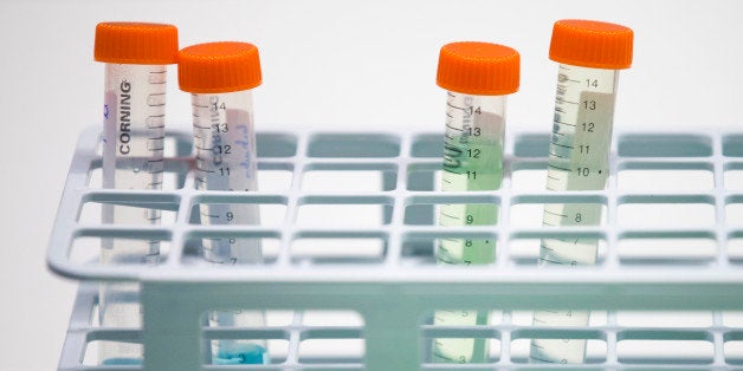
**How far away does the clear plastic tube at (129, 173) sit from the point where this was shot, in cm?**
43.8 cm

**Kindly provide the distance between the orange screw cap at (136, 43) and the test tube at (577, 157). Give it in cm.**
12.3 cm

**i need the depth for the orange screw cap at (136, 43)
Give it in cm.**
42.0 cm

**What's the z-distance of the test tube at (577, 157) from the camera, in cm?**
43.1 cm

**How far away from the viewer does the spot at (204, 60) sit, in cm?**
41.2 cm

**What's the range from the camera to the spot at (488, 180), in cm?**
43.2 cm

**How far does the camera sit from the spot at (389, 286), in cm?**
37.8 cm

